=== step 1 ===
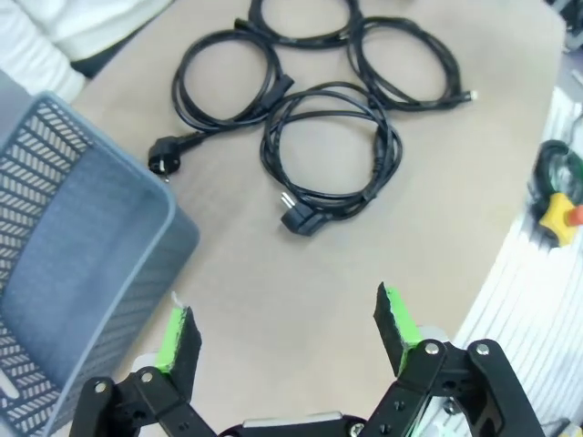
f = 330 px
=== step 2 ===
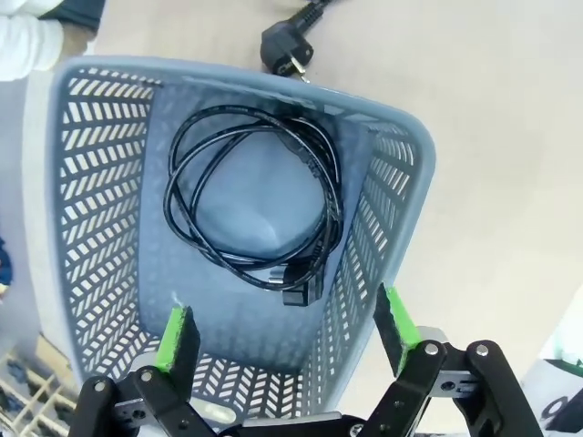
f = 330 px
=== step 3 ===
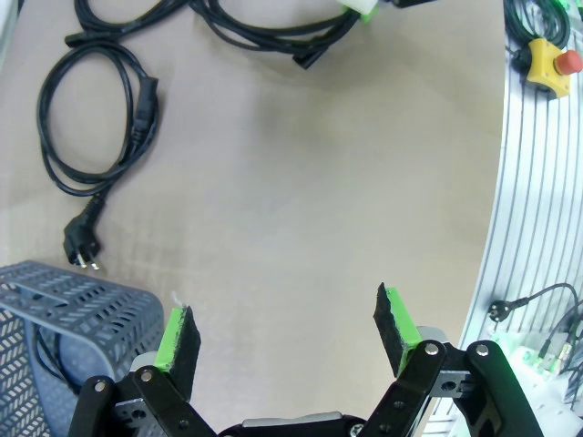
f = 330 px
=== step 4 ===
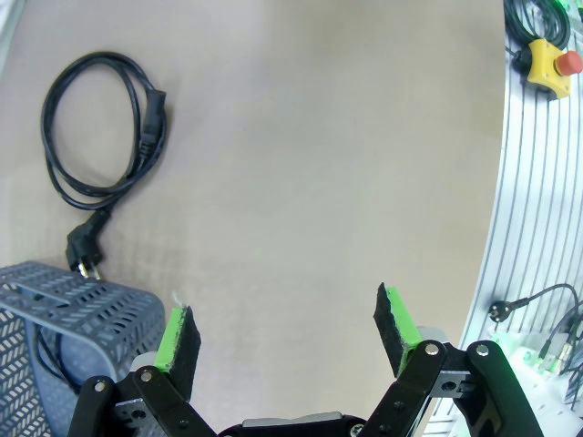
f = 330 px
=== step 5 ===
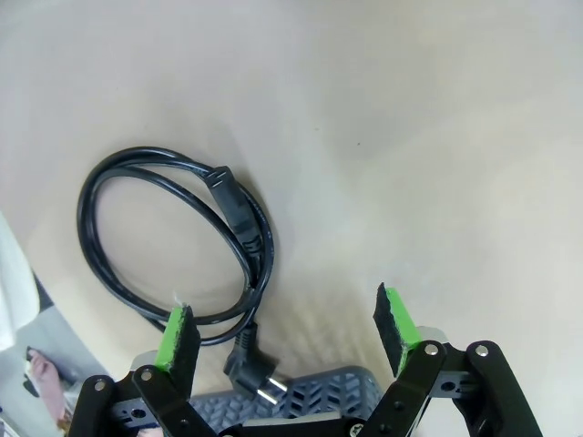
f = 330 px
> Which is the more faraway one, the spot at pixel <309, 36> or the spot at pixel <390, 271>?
the spot at pixel <390, 271>
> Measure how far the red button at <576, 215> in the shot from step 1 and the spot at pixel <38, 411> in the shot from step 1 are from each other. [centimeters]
84.4 cm
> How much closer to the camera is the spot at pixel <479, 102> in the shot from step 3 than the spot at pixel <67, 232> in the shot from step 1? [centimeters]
6.9 cm
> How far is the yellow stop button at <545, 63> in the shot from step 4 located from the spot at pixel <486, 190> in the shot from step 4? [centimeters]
29.5 cm
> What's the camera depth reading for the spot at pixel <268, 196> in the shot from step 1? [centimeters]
36.7 cm
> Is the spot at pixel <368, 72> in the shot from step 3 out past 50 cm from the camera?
no
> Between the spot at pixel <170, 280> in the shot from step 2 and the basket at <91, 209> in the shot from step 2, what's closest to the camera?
the basket at <91, 209> in the shot from step 2
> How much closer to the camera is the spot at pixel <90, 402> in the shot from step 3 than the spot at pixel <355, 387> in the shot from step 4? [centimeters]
23.8 cm
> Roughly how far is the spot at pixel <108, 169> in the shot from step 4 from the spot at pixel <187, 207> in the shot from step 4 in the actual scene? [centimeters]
9.4 cm
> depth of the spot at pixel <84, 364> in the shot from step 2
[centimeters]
24.7 cm
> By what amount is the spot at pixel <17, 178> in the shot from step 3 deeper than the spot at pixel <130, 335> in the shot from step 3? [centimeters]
6.5 cm
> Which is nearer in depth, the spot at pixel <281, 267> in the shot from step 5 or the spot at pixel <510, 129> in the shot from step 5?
the spot at pixel <510, 129> in the shot from step 5
